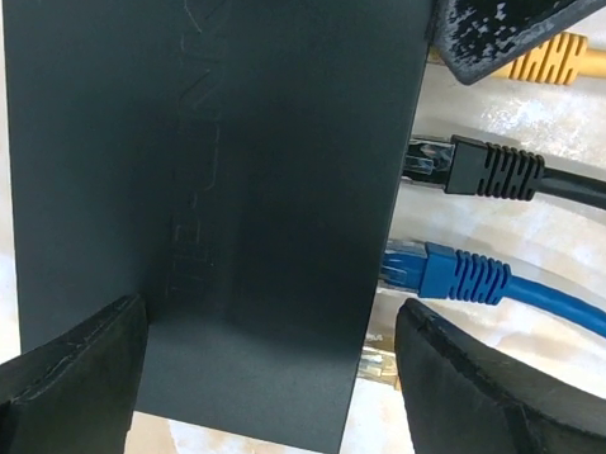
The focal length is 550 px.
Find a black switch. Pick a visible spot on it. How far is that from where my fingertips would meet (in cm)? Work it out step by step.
Where the fingertips would meet: pixel (266, 313), depth ≈ 14.9 cm
Black switch: pixel (214, 166), depth ≈ 13.4 cm
Ahead = object depth - fingertip depth = 13.4 - 14.9 = -1.5 cm
Right of the fingertips ≈ -1.3 cm
Down from the fingertips ≈ -3.8 cm
Straight-line distance = sqrt(ahead^2 + right^2 + down^2) = sqrt((-1.5)^2 + (-1.3)^2 + (-3.8)^2) = 4.3 cm
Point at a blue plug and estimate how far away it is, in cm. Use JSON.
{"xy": [449, 274], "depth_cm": 14.2}
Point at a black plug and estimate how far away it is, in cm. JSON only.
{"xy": [481, 170], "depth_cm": 13.2}
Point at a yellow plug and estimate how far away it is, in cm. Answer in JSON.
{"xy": [550, 61], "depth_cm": 12.8}
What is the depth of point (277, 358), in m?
0.153
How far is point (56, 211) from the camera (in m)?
0.145
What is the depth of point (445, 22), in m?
0.106
